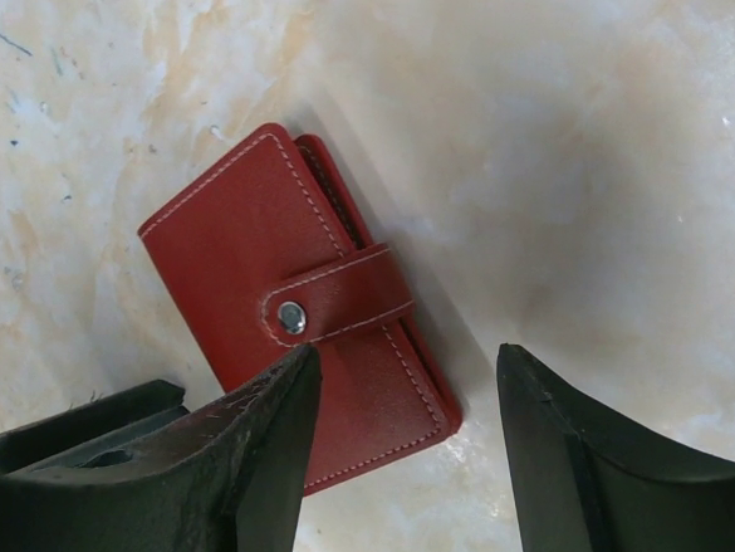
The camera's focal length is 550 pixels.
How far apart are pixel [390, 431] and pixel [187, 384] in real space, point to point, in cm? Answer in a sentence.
A straight line from pixel [390, 431] to pixel [187, 384] would be 10.2 cm long.
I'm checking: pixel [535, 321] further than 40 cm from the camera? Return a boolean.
False
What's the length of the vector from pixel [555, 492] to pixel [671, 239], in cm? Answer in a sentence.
The real-world distance between pixel [555, 492] and pixel [671, 239] is approximately 7.9 cm.
